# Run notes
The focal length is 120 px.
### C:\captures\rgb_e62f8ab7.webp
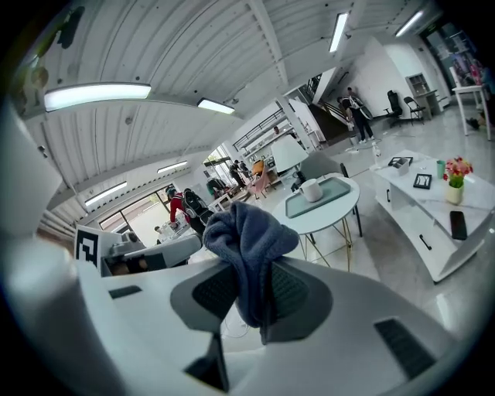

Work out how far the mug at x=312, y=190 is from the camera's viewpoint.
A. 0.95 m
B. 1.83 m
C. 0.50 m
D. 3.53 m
C. 0.50 m
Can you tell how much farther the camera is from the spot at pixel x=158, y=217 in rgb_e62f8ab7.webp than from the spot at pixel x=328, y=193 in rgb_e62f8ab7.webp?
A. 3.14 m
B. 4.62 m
A. 3.14 m
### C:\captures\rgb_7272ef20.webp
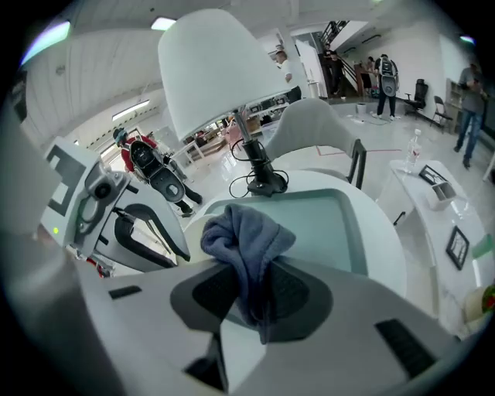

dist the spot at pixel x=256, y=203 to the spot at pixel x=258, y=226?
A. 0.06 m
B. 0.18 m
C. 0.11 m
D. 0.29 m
B. 0.18 m
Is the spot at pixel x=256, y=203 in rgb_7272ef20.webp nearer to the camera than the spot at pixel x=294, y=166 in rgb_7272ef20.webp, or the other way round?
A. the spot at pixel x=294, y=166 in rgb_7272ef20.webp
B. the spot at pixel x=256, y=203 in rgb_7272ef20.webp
B. the spot at pixel x=256, y=203 in rgb_7272ef20.webp
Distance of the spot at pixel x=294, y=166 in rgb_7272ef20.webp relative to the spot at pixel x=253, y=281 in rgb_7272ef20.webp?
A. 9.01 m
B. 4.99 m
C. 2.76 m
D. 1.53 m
D. 1.53 m
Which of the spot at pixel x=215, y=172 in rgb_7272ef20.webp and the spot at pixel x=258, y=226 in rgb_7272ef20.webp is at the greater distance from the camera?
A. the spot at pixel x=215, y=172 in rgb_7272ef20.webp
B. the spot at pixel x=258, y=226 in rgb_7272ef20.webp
A. the spot at pixel x=215, y=172 in rgb_7272ef20.webp
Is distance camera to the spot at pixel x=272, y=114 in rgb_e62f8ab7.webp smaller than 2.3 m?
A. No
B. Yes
A. No
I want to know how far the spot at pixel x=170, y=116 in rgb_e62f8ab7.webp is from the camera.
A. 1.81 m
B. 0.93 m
A. 1.81 m
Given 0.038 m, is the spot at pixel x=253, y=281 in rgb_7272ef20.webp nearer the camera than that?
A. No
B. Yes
A. No
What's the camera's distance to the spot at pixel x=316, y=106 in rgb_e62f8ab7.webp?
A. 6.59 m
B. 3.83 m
B. 3.83 m
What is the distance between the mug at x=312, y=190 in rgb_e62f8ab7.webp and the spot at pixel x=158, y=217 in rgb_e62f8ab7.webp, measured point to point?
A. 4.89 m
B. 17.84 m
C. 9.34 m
A. 4.89 m
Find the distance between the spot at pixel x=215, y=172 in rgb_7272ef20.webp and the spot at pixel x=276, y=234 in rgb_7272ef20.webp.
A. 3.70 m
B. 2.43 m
B. 2.43 m
